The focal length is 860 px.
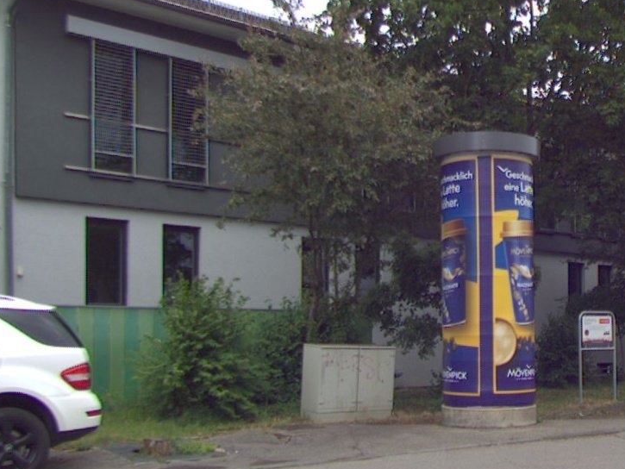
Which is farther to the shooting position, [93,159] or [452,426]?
[93,159]

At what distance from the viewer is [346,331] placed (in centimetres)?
1536

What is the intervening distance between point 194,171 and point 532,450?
429 inches

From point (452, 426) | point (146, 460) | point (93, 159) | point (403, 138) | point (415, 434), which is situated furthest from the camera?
point (93, 159)

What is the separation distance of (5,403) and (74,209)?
344 inches

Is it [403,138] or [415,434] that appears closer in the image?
[415,434]

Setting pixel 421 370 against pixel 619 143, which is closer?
pixel 619 143

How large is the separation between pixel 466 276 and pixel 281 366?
4.38 m

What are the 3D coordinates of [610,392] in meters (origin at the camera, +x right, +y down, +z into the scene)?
(6.68, 3.40, 18.35)

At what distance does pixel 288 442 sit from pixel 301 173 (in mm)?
4256

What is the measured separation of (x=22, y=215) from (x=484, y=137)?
8905mm

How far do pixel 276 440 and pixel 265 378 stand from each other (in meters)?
2.59

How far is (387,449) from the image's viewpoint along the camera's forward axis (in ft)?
34.2

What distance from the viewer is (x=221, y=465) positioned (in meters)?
9.47

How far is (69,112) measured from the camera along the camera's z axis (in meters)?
17.4

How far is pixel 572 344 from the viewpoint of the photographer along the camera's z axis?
2012cm

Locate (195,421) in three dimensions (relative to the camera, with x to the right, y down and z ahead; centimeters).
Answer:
(-166, 260, 1276)

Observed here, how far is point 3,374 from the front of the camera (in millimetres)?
8730

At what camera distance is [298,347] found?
15.2 m

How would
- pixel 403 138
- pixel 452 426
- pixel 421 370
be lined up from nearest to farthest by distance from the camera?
pixel 452 426
pixel 403 138
pixel 421 370

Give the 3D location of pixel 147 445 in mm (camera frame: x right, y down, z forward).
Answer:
(-1917, 2426, 10612)

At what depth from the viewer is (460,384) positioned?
40.0ft

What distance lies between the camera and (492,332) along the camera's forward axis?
12.1 metres
